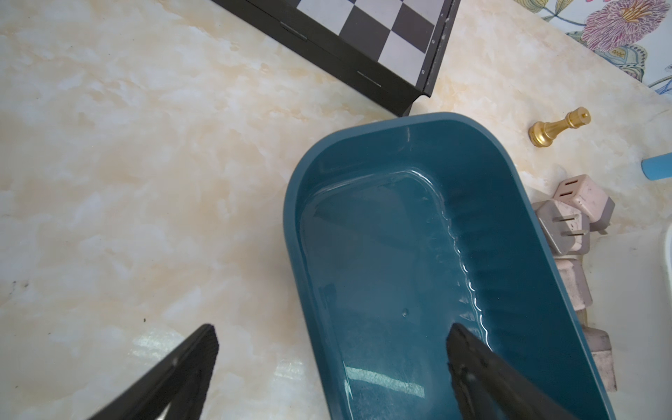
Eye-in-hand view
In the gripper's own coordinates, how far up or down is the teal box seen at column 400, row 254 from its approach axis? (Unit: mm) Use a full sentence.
For the arm to point straight at the teal box seen at column 400, row 254, its up/down shift in gripper coordinates is 33 mm down.

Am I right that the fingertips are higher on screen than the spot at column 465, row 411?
Yes.

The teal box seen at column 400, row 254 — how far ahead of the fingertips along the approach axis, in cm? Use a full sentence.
The axial distance from the jaws to the teal box seen at column 400, row 254 is 9 cm.

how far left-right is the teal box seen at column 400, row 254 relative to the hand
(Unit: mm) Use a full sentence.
Measured sideways from the fingers, the position of the teal box seen at column 400, row 254 is 55 mm to the right.

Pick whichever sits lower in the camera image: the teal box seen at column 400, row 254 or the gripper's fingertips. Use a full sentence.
The gripper's fingertips are lower in the camera image.

